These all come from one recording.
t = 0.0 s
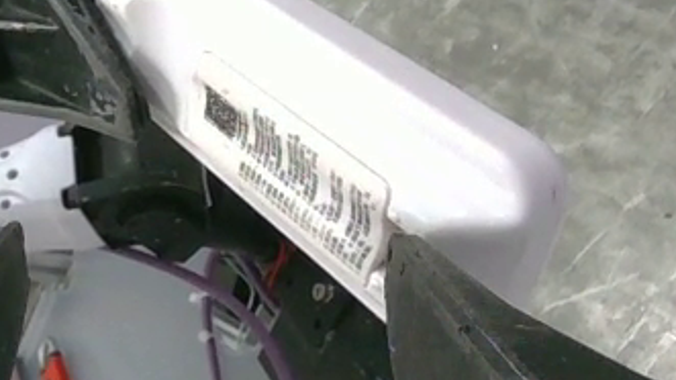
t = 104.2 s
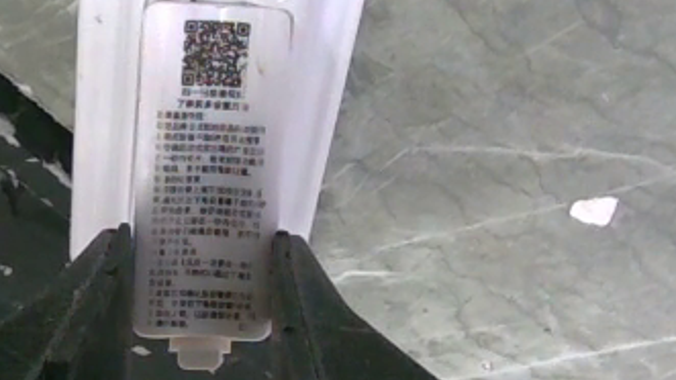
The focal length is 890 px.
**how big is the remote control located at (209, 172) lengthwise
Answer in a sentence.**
The true length of the remote control located at (209, 172), not its pixel size, is 6.0 centimeters.

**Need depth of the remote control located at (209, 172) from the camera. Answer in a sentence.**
In this image, the depth of the remote control located at (209, 172) is roughly 14.6 centimeters.

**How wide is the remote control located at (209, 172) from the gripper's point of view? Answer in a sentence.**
The width of the remote control located at (209, 172) is 2.5 centimeters.

